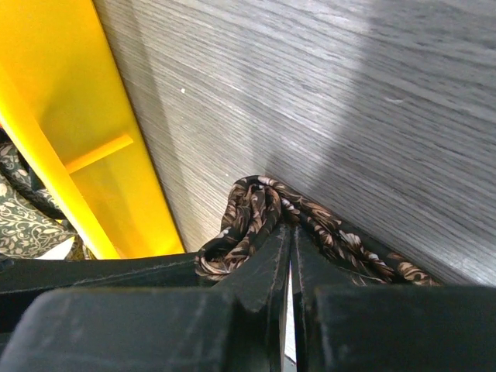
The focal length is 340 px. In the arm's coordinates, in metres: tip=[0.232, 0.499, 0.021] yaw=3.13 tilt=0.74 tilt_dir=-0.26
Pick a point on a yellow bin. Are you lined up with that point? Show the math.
Yellow bin: at (45, 77)
Going straight down, the gripper lands at: (296, 224)
Gap right in the image ≈ -0.118 m
Gap up in the image ≈ 0.051 m
Image right, in the arm's axes = (cos(yaw), sin(yaw)) = (cos(3.13), sin(3.13)) = (-1.000, 0.012)
Image up, in the arm's axes = (-sin(yaw), cos(yaw)) = (-0.012, -1.000)
Move = gap right * image right + gap up * image up = -0.118 * (-1.000, 0.012) + 0.051 * (-0.012, -1.000) = (0.117, -0.052) m
New position = tip + move = (0.232, 0.499) + (0.117, -0.052) = (0.349, 0.447) m
Length of the move = sqrt(0.117^2 + (-0.052)^2) = 0.128 m
Lined up (within 0.02 m)? 0.128 >= 0.02, so no
